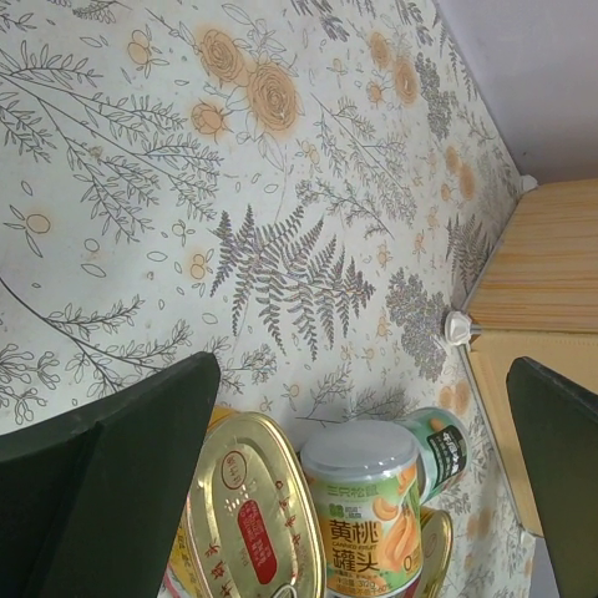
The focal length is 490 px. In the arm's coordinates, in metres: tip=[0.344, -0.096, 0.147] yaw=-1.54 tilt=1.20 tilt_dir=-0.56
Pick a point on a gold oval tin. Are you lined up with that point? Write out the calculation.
Gold oval tin: pixel (248, 541)
Spot straight below the gripper: (123, 346)
Gap right in the picture: about 0.043 m
Gap up in the picture: about -0.097 m
Picture right, in the arm's axes = (cos(yaw), sin(yaw)) = (cos(-1.54), sin(-1.54)) = (0.031, -1.000)
Picture up, in the arm's axes = (-sin(yaw), cos(yaw)) = (1.000, 0.031)
Move = gap right * picture right + gap up * picture up = 0.043 * (0.031, -1.000) + (-0.097) * (1.000, 0.031) = (-0.096, -0.046) m
Target = tip + move = (0.344, -0.096) + (-0.096, -0.046) = (0.248, -0.142) m
Length of the move = sqrt((-0.096)^2 + (-0.046)^2) = 0.106 m
Lined up (within 0.02 m)? 0.106 >= 0.02, so no
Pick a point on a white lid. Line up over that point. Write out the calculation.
White lid: pixel (370, 449)
Spot straight below the gripper: (123, 346)
Gap right in the picture: about 0.126 m
Gap up in the picture: about -0.068 m
Picture right, in the arm's axes = (cos(yaw), sin(yaw)) = (cos(-1.54), sin(-1.54)) = (0.031, -1.000)
Picture up, in the arm's axes = (-sin(yaw), cos(yaw)) = (1.000, 0.031)
Move = gap right * picture right + gap up * picture up = 0.126 * (0.031, -1.000) + (-0.068) * (1.000, 0.031) = (-0.064, -0.128) m
Target = tip + move = (0.344, -0.096) + (-0.064, -0.128) = (0.280, -0.224) m
Length of the move = sqrt((-0.064)^2 + (-0.128)^2) = 0.143 m
Lined up already (within 0.02 m)? 0.143 >= 0.02, so no
